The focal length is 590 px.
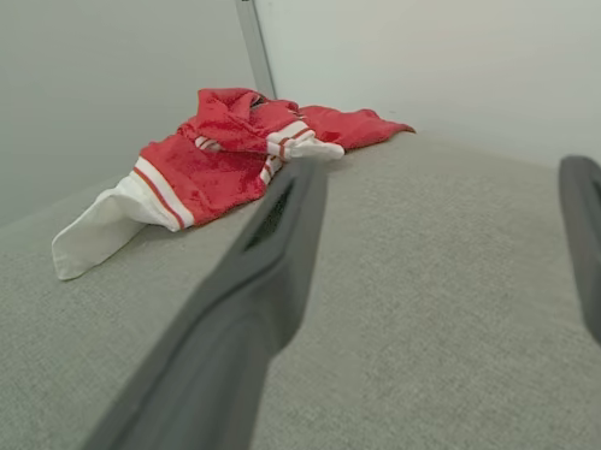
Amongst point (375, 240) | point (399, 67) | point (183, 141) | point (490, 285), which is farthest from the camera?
point (399, 67)

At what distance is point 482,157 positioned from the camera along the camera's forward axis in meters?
0.513

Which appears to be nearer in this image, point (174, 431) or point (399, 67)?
point (174, 431)

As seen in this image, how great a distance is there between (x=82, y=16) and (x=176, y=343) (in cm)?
83.5

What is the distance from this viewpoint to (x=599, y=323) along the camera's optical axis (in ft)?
0.258

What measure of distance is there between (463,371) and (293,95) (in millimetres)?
759

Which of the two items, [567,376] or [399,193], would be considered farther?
[399,193]

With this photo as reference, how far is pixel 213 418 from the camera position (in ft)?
0.241

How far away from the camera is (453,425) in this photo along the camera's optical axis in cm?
26.0

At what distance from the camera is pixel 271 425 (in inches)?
11.36

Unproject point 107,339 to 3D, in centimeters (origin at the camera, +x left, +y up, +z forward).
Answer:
(10.5, -6.3, 37.3)

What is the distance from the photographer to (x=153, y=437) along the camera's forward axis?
0.070 meters

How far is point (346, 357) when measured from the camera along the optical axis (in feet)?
1.015

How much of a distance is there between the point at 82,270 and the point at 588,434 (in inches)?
13.33

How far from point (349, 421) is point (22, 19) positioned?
0.709 metres

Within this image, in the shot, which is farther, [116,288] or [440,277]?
[116,288]

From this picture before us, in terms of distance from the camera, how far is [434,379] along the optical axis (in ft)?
0.931

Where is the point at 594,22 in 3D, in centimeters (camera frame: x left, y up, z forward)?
(-28.5, 19.7, 51.5)

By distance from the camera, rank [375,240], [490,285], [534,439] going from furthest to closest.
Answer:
1. [375,240]
2. [490,285]
3. [534,439]

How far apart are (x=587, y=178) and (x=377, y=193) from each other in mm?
373

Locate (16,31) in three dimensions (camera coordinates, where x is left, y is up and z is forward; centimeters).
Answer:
(34.6, 24.1, 78.3)

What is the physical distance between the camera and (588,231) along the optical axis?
0.081m

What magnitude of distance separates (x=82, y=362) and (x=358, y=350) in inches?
6.02
